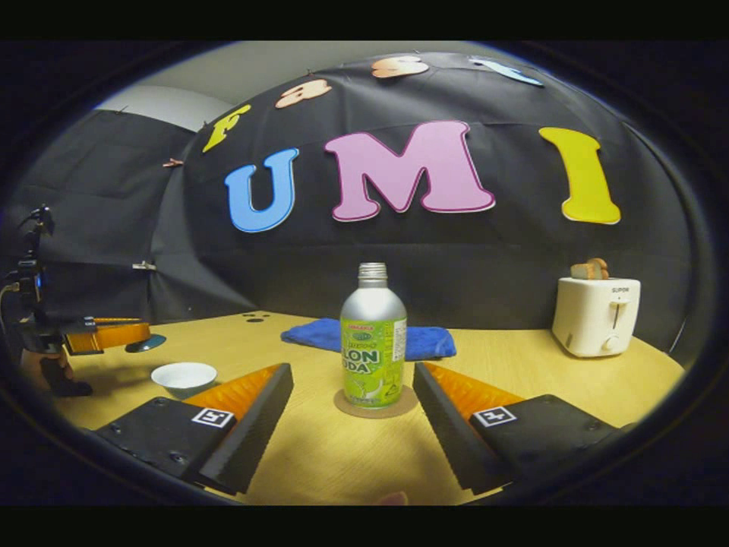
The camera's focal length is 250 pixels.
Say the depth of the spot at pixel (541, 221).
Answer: 0.395 metres
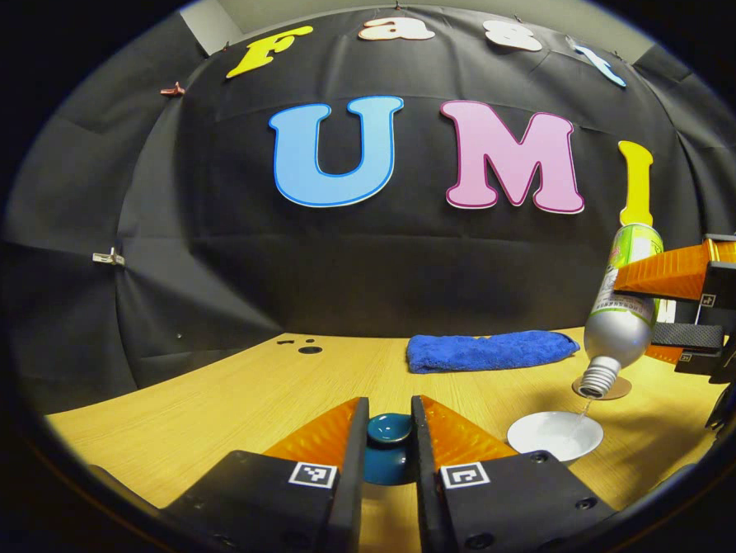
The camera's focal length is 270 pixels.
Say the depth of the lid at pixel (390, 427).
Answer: 0.110 metres
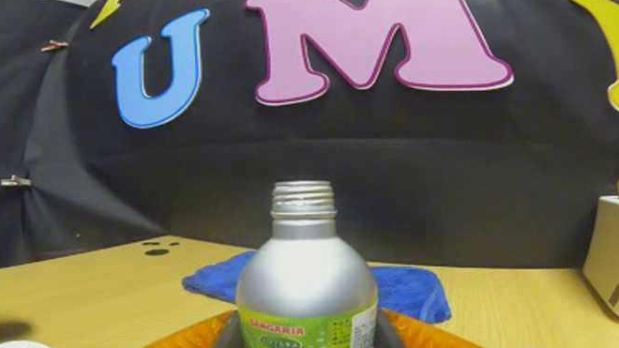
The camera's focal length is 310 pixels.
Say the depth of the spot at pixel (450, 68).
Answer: 0.340 metres
